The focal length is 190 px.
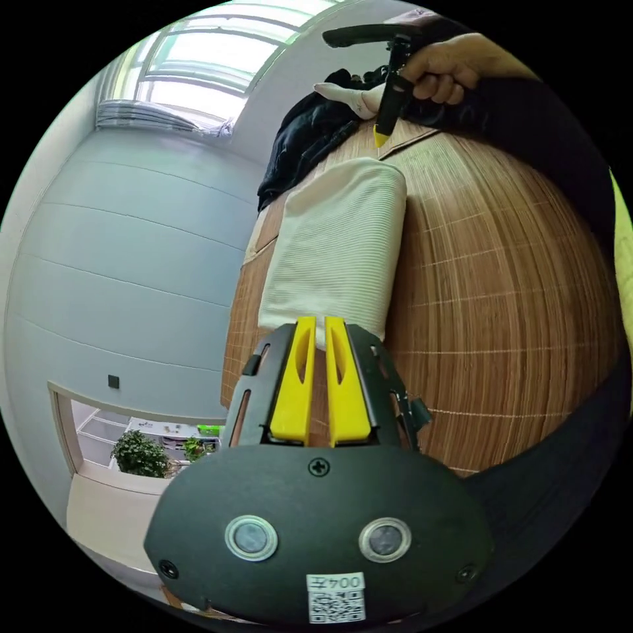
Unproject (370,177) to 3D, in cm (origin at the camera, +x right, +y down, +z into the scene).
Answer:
(12.8, -37.1, 38.1)

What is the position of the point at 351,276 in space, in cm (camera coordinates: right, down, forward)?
(6.4, -9.8, 38.5)

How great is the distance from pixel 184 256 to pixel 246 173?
1.70 m

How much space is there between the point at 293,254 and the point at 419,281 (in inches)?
14.19

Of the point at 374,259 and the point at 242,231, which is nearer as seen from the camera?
the point at 374,259

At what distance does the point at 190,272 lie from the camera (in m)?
1.98

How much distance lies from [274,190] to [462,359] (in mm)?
1733

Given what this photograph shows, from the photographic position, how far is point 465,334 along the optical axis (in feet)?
0.97

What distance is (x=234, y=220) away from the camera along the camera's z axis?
2267 mm

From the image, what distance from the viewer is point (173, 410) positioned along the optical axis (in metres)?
1.74

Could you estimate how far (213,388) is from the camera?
2070 mm

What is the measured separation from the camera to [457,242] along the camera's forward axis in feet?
1.06

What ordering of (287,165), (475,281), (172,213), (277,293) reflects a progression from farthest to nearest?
1. (172,213)
2. (287,165)
3. (277,293)
4. (475,281)

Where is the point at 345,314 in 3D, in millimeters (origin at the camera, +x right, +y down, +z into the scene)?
(50, -17, 381)

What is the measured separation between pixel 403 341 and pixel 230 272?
96.51 inches

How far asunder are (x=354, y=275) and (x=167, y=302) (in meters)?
2.41

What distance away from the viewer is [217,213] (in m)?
2.12

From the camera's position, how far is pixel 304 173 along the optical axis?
3.298 ft

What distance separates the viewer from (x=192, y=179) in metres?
1.82

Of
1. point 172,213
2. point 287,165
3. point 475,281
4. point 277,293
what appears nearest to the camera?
point 475,281

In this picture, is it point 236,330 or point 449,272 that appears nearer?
point 449,272

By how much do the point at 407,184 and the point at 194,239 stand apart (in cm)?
256.0

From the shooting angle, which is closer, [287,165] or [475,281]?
[475,281]
